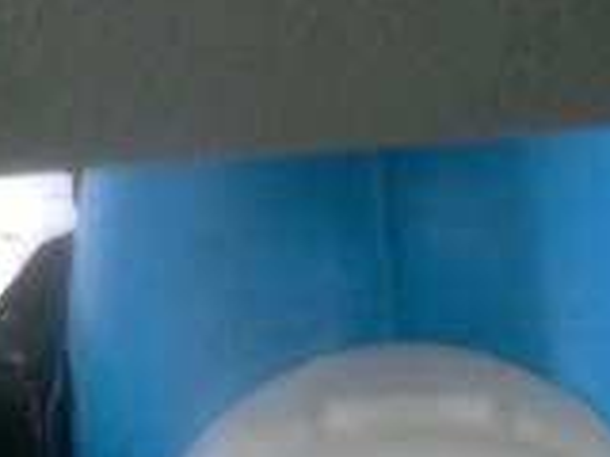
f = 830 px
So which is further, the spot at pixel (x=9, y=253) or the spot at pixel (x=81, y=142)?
The spot at pixel (x=9, y=253).
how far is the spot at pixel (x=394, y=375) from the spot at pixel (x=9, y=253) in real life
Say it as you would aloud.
Twenty-six centimetres.
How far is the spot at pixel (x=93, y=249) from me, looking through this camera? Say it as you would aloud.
Eight centimetres.
